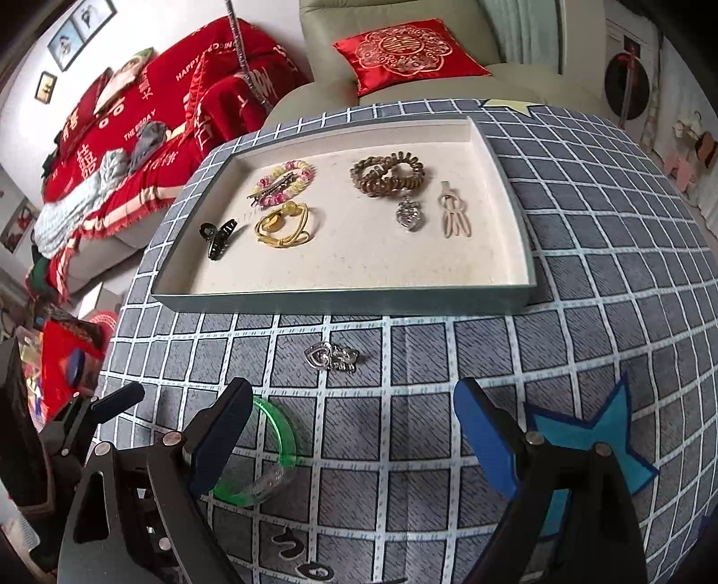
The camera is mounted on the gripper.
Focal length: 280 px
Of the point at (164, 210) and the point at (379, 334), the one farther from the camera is the point at (164, 210).
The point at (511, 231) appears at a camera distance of 155mm.
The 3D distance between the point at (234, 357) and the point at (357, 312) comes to 97mm.
